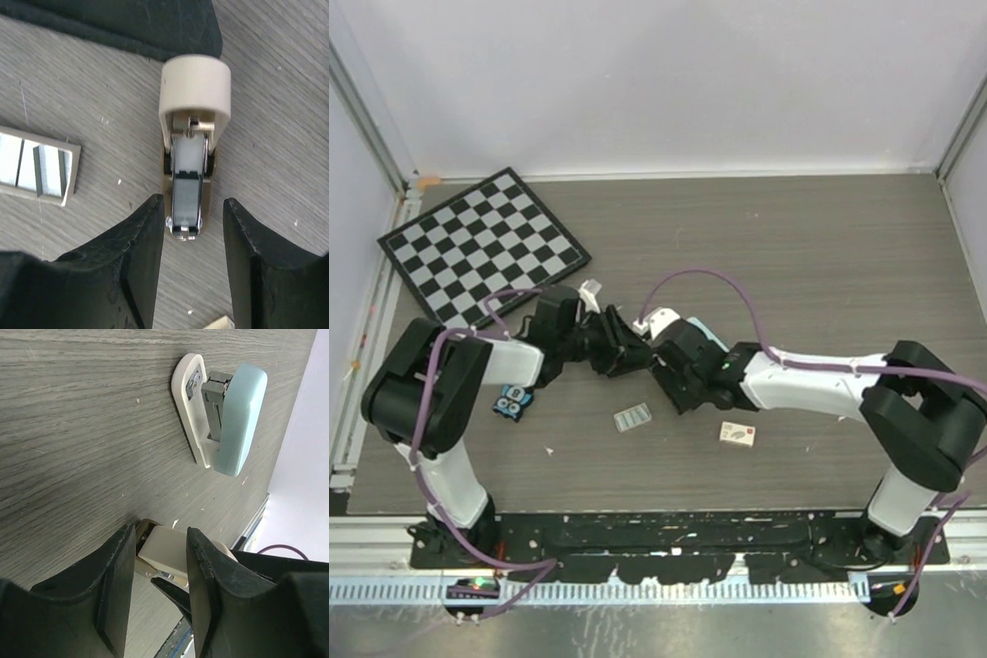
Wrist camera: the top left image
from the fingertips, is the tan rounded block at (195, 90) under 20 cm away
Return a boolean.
True
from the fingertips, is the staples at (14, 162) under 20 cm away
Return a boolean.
True
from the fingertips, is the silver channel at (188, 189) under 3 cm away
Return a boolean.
True
